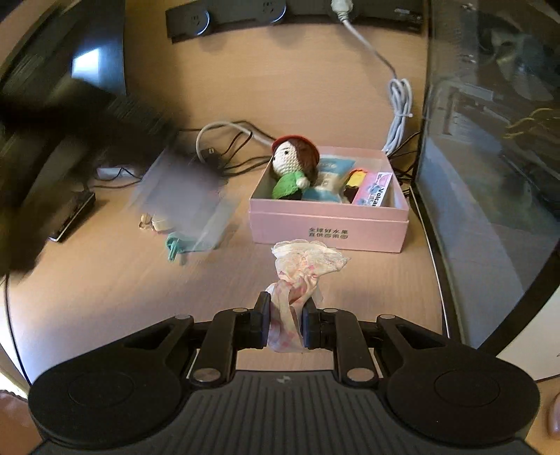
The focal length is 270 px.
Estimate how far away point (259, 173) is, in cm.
52.0
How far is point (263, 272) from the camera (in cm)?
31.3
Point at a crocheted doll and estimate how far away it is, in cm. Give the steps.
Pixel: (296, 155)
Edges: (271, 166), (317, 168)
Size in the image = √((317 - 271)² + (168 - 166)²) = 46 px
Actual size ≈ 6.9 cm
Distance from the camera = focal length × actual size / size in the image = 270 × 6.9 / 46 = 40.5 cm
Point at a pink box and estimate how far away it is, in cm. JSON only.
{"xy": [345, 226], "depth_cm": 31.3}
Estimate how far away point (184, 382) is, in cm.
5.4
